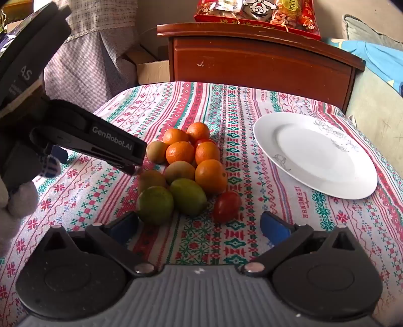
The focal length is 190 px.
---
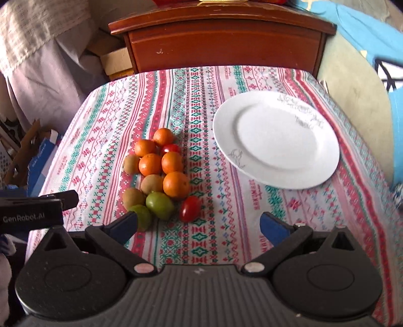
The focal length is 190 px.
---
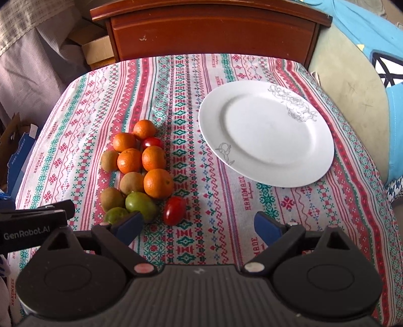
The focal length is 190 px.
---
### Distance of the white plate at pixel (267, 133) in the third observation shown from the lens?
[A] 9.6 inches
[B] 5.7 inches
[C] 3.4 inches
A

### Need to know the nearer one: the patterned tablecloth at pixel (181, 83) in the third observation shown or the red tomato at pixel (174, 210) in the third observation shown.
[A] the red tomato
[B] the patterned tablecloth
A

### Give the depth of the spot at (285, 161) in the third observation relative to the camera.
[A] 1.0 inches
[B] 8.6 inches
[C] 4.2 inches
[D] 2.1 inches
B

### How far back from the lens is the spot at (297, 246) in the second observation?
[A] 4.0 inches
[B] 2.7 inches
B

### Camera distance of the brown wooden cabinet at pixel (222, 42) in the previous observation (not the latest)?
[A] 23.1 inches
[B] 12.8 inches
B

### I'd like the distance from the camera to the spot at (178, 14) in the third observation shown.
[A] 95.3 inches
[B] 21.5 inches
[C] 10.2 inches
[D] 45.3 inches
C

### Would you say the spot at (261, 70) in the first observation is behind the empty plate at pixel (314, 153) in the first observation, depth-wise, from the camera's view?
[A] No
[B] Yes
B

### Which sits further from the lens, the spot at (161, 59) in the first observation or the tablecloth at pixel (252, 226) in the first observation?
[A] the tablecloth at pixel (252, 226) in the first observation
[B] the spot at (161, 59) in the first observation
B

